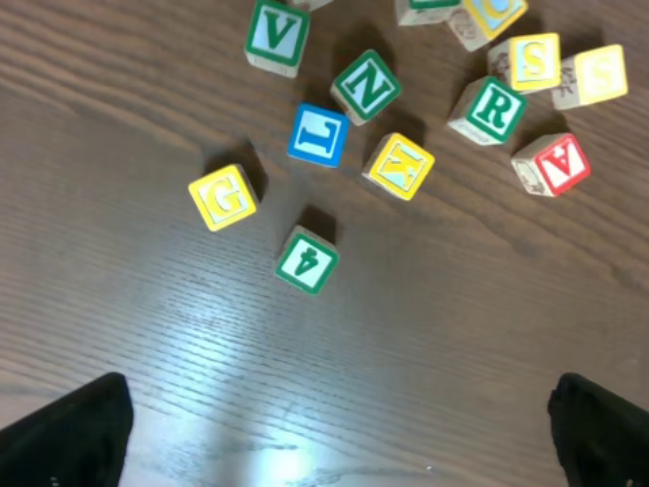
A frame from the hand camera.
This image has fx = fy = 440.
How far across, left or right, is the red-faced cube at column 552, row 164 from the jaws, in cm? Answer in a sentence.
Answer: For the fingers to line up with the red-faced cube at column 552, row 164, the hand should shift 13.2 centimetres to the right.
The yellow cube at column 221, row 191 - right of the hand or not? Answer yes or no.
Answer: no
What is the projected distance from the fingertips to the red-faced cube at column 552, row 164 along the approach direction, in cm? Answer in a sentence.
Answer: The along-axis distance from the fingertips to the red-faced cube at column 552, row 164 works out to 19.2 centimetres.
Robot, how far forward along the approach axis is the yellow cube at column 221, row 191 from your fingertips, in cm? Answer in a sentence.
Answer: The forward offset of the yellow cube at column 221, row 191 from the gripper's fingertips along the gripper's axis is 16.8 centimetres.
